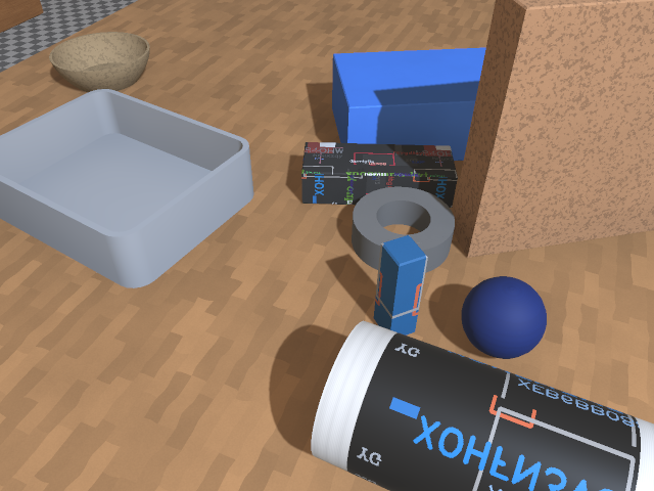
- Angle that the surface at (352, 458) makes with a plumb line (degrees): 7 degrees
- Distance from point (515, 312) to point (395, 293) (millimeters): 55 millimetres
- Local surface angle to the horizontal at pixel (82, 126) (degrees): 90 degrees
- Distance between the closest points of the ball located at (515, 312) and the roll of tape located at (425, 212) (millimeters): 38 millimetres
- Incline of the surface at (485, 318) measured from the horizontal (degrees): 57 degrees
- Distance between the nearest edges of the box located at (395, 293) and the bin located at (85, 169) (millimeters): 118 millimetres
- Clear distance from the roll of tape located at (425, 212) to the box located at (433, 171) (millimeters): 4 millimetres
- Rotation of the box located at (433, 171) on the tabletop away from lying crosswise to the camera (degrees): 2 degrees
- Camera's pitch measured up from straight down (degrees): 48 degrees
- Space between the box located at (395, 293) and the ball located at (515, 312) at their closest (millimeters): 21 millimetres
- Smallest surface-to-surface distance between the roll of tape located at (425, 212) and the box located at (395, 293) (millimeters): 27 millimetres
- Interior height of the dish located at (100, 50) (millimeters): 23 millimetres
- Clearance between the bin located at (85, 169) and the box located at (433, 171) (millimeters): 33 millimetres
